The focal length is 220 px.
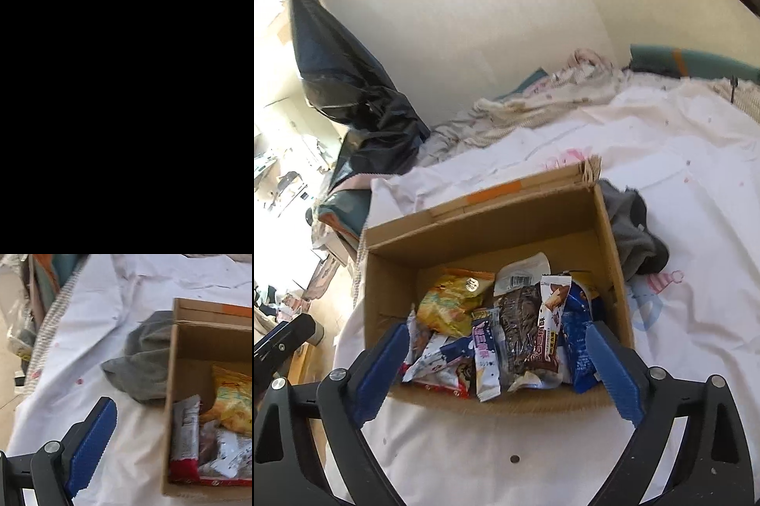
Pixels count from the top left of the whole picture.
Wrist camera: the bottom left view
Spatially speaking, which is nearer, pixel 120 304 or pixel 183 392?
pixel 183 392

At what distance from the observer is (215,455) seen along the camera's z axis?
0.763ft

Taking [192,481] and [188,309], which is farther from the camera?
[188,309]

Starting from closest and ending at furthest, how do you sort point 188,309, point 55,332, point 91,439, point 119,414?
point 91,439 < point 119,414 < point 188,309 < point 55,332

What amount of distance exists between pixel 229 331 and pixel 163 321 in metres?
0.208

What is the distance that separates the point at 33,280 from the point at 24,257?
0.295ft

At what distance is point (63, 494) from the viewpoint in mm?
67

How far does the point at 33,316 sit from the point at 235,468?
25.60 inches

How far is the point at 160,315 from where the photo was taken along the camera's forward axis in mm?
440

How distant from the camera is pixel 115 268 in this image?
514mm

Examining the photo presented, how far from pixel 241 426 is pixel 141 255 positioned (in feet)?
1.871

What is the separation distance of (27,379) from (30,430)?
0.146m

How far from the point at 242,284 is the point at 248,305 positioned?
13.7cm

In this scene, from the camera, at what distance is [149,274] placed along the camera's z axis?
22.41 inches

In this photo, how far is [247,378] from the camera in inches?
10.70

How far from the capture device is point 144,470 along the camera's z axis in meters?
0.287

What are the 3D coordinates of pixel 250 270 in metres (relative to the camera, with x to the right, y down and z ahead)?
(0.428, -0.385, 0.635)

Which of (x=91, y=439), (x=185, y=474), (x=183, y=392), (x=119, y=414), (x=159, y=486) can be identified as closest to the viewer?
(x=91, y=439)

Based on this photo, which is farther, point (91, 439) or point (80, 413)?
point (80, 413)

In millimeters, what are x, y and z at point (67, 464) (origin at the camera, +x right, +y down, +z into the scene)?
(-24, 32, 80)

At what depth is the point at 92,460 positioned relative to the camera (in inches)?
3.69

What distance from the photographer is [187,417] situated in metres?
0.258

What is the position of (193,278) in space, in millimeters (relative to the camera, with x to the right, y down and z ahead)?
(193, -305, 602)
